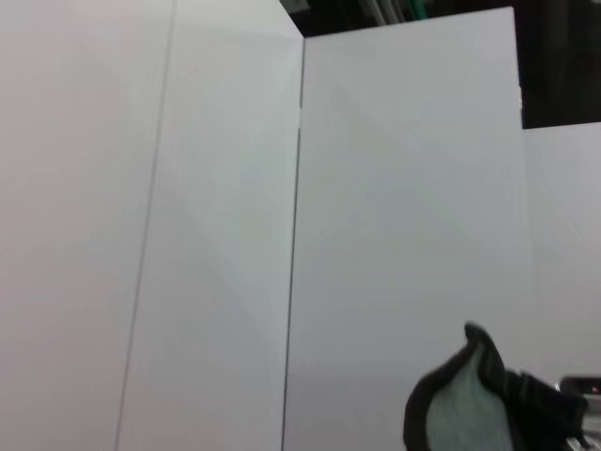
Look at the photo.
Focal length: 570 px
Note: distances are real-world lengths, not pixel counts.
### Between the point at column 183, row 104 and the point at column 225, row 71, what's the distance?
About 12.9 centimeters

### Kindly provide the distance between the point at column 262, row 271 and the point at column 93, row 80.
About 39.6 centimeters

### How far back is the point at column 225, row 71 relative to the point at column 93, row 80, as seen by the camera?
About 24.3 centimeters

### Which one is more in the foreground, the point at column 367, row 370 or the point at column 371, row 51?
The point at column 367, row 370

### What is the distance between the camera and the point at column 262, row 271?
About 87.9 centimeters

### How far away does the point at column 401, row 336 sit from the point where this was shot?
About 89.7 centimeters

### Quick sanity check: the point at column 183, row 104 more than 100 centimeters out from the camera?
No

